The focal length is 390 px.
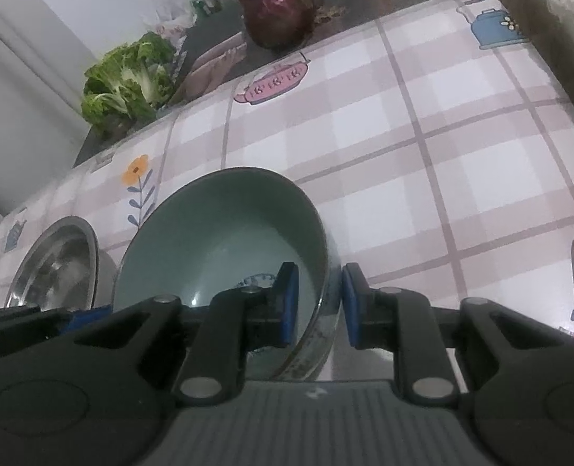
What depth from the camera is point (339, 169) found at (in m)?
0.245

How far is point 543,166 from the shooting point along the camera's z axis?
0.176 m

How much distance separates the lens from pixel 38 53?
4.457ft

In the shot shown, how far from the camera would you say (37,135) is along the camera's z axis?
4.616 feet

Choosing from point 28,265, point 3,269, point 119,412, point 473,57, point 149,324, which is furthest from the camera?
point 3,269

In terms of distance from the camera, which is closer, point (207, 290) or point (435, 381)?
point (435, 381)

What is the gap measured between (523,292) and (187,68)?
0.550 metres

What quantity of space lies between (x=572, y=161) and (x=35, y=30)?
183.3 cm

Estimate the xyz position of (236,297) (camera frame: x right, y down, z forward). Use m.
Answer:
(-0.013, 0.016, 0.097)

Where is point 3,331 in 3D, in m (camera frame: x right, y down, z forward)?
(-0.136, 0.052, 0.150)

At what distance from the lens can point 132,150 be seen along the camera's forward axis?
39.8cm

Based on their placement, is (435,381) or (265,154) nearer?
(435,381)

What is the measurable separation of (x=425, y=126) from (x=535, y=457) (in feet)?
0.709

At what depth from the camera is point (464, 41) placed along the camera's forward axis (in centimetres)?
24.0

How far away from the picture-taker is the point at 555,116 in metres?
0.184

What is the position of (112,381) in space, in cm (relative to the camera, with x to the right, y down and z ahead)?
(-2.9, 2.6, 5.9)

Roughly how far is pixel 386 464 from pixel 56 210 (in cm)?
50.0

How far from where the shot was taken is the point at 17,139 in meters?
1.318

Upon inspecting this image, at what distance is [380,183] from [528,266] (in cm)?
9.9

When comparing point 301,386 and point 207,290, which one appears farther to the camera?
point 207,290

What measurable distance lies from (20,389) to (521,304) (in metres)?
0.182

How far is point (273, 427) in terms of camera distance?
0.052 metres

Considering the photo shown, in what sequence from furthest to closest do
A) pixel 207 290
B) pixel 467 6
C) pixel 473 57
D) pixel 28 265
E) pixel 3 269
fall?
pixel 3 269, pixel 28 265, pixel 467 6, pixel 473 57, pixel 207 290
